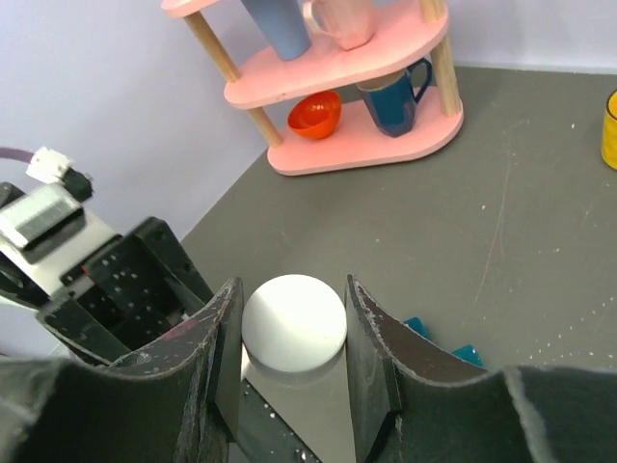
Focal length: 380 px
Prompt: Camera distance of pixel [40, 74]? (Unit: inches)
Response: Estimated at 23.7 inches.

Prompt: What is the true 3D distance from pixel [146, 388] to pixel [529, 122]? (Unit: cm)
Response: Somewhere around 69.8 centimeters.

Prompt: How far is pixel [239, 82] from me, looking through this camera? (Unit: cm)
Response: 68.9 centimeters, roughly.

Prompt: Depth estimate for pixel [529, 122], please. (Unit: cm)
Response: Somewhere near 60.0 centimeters.

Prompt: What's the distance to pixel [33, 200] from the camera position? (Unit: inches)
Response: Its depth is about 8.5 inches.

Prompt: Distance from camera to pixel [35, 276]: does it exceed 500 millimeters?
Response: no

